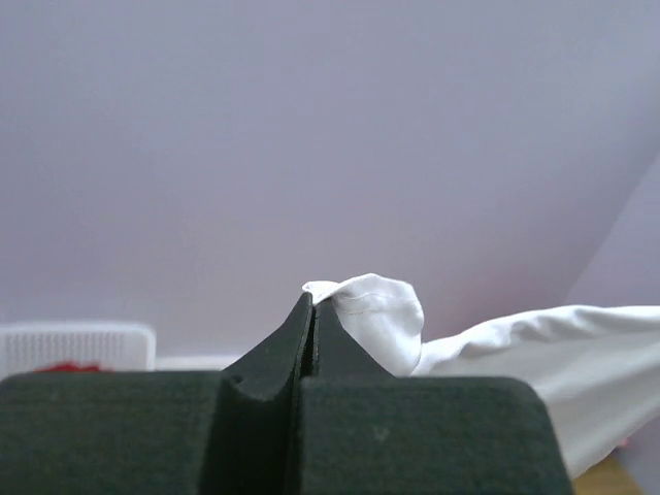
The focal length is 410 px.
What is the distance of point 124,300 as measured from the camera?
26.68 inches

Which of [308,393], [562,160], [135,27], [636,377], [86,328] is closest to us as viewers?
[308,393]

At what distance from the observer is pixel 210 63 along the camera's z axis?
53.1cm

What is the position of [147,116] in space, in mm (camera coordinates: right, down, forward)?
(-250, -185, 543)

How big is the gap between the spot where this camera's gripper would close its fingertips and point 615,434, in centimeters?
19.7

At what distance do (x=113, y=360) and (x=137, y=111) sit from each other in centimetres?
41.3

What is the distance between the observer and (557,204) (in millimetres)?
830

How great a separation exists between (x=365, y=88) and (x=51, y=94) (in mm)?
419

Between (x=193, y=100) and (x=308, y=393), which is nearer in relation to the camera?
(x=308, y=393)

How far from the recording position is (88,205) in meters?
0.582

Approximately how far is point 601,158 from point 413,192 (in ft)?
1.342

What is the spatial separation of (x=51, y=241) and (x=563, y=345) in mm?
667

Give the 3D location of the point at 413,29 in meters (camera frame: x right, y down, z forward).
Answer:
(0.116, -0.322, 0.579)

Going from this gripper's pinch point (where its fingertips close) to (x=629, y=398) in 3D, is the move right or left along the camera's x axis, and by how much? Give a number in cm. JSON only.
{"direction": "right", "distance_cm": 16.8}

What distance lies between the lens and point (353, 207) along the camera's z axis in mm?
704

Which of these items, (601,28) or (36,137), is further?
(601,28)

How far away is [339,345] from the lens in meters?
0.095

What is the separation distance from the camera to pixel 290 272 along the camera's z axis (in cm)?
73.8

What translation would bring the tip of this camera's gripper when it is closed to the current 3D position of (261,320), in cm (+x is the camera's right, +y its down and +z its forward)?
(-13.1, 11.2, 62.8)

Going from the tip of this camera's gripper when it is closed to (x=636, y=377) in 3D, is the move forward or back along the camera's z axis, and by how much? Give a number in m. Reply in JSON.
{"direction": "forward", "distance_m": 0.066}

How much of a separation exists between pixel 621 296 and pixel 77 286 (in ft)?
3.464

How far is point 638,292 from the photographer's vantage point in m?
0.830

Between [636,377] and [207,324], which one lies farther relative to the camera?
[207,324]

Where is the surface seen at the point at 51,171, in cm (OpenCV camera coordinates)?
(-38.5, -11.0, 54.6)

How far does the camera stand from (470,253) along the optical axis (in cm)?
83.5

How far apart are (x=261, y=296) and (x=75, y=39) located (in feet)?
1.528

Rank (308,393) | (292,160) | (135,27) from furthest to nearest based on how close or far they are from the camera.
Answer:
1. (292,160)
2. (135,27)
3. (308,393)
